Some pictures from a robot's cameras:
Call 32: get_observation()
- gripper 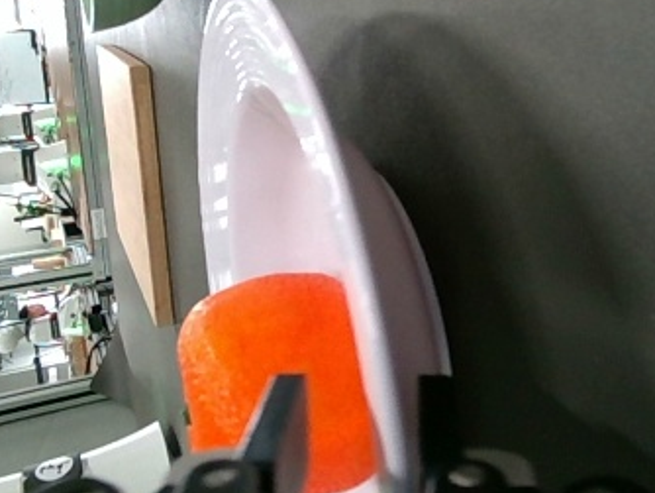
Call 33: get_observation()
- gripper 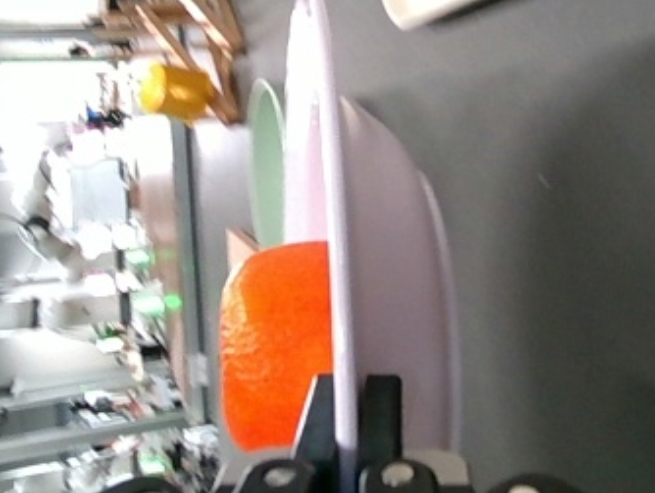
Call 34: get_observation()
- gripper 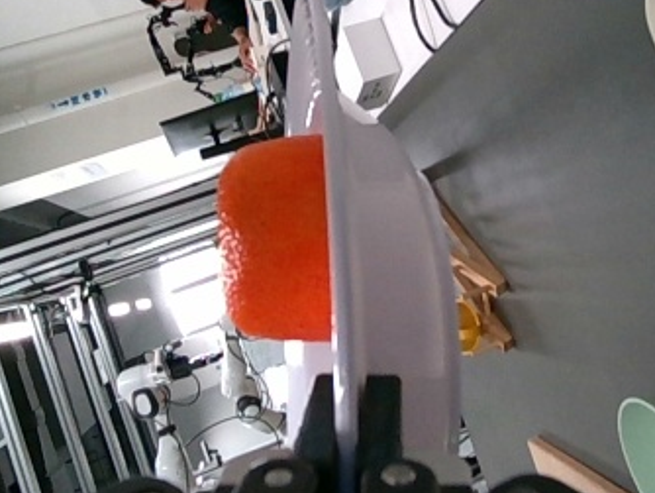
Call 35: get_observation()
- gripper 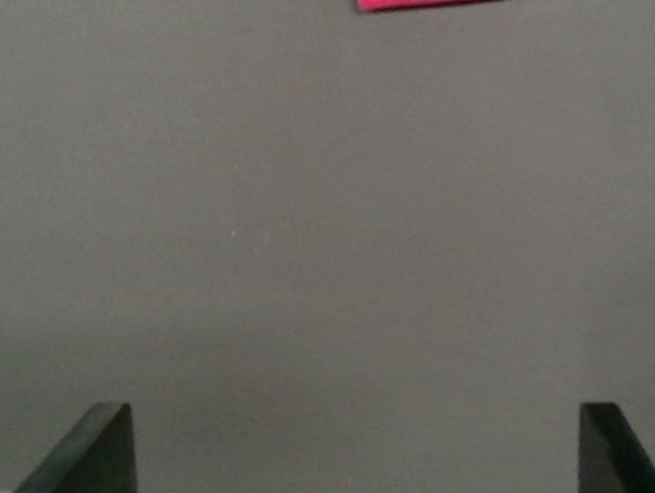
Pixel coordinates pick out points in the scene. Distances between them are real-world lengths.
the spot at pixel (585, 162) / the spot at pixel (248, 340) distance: 0.304 meters.
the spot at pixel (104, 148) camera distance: 0.612 meters.
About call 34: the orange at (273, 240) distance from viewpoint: 0.191 meters.
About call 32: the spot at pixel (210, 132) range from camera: 0.279 meters.
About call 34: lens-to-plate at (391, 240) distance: 0.172 meters.
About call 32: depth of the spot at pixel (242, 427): 0.184 meters.
